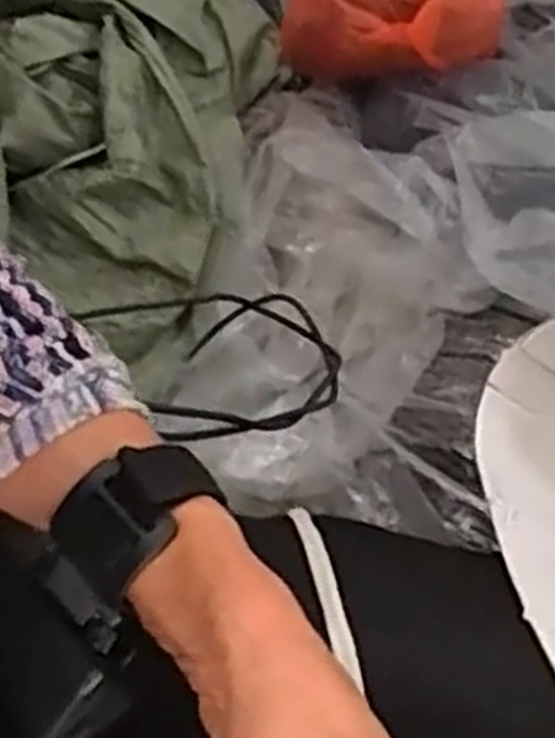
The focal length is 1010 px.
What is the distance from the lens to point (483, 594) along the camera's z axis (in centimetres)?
41.3

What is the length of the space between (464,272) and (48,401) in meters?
0.44

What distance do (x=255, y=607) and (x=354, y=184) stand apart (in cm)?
44.6

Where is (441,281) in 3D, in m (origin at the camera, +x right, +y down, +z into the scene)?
(0.123, -0.066, 0.746)

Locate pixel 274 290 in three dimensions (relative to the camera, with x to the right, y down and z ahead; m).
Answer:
(-0.002, -0.061, 0.769)

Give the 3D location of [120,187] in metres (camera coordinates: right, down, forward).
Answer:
(-0.124, -0.147, 0.809)

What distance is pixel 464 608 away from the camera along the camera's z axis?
0.41 metres

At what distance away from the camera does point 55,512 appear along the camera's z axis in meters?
0.34

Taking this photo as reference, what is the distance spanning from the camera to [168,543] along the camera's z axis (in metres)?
0.33

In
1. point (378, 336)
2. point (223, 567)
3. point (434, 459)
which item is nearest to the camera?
point (223, 567)

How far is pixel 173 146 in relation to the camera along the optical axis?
2.664ft

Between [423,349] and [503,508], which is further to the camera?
[423,349]

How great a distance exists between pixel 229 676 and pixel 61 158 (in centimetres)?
58.3

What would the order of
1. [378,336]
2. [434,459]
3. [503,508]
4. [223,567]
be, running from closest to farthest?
[223,567], [503,508], [434,459], [378,336]

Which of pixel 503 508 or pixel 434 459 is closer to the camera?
pixel 503 508

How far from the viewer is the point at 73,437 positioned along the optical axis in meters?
0.34

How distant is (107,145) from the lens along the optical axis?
795mm

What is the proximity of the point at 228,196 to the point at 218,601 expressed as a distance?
0.55 metres

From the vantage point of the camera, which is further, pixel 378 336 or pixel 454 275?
pixel 378 336

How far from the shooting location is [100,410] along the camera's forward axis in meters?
0.35

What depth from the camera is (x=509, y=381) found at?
1.481ft

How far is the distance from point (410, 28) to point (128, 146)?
0.24 meters

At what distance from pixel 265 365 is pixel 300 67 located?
32.2 centimetres
